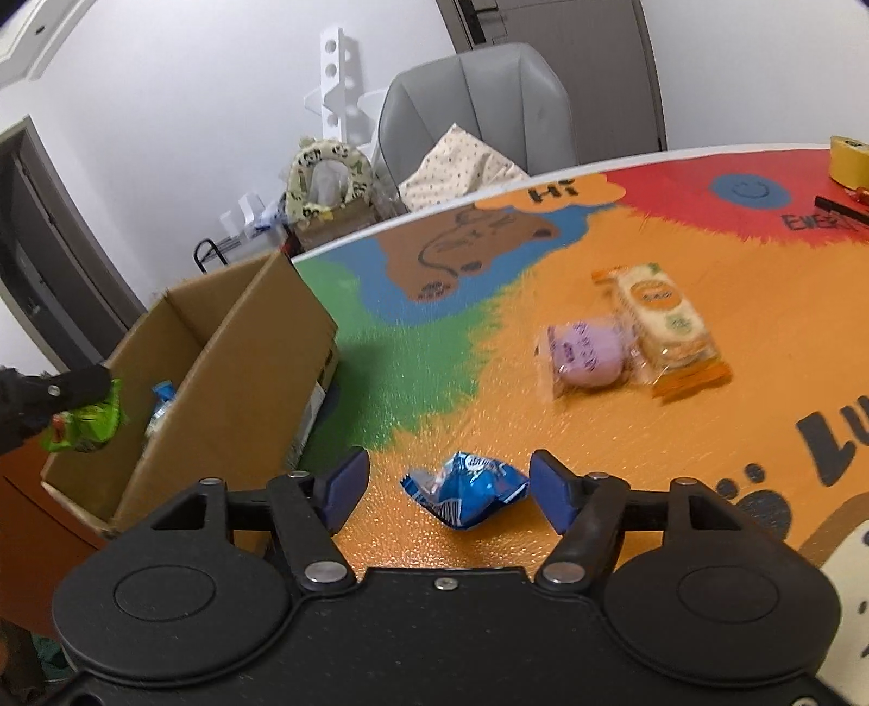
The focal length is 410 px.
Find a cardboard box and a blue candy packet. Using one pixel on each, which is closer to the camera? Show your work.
Cardboard box: at (243, 339), depth ~ 20.7 cm
Blue candy packet: at (472, 486), depth ~ 15.3 cm
Compare the depths: 15.3 < 20.7
Closer to the camera: blue candy packet
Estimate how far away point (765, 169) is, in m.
0.328
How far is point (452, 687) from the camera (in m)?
0.036
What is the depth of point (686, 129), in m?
1.309
